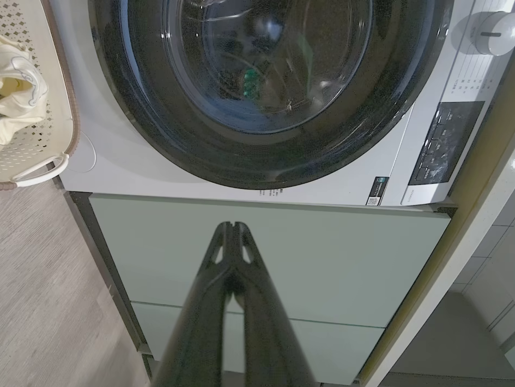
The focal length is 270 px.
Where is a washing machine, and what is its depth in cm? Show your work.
Position in the image: (286, 101)
Edges: (78, 103), (489, 103)
Size in the image = 489 - 78 = 411 px
Real size ≈ 70.6 cm
Depth = focal length × real size / size in the image = 270 × 70.6 / 411 = 46.4 cm
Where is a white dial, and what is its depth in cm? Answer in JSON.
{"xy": [499, 31], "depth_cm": 33.5}
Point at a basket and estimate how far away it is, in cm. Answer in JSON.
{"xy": [44, 143], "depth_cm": 45.5}
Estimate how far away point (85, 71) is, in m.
0.456
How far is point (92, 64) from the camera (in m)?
0.449
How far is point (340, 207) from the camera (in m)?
0.536
